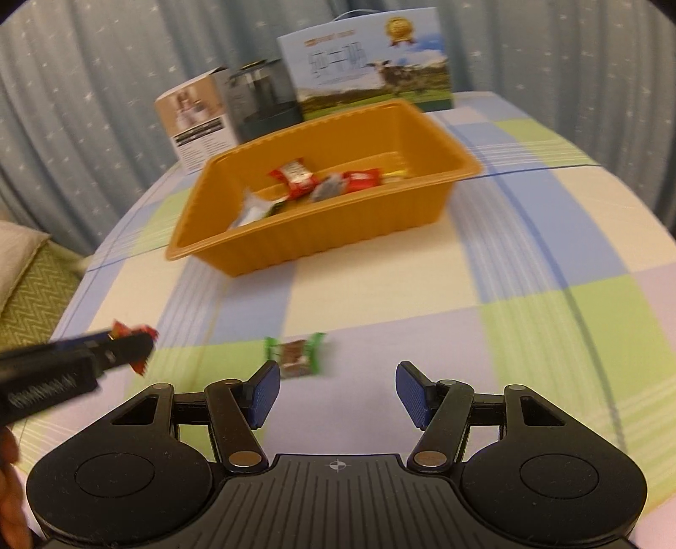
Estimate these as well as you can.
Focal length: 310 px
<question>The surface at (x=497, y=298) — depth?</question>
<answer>Roughly 20.5 cm</answer>
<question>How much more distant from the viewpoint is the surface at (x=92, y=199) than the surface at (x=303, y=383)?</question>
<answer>Roughly 66.4 cm</answer>
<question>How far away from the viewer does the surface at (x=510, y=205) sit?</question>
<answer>Roughly 26.8 cm</answer>
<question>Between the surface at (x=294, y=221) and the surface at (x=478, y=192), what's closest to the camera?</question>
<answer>The surface at (x=294, y=221)</answer>
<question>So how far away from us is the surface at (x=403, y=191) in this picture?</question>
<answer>Roughly 21.8 cm</answer>
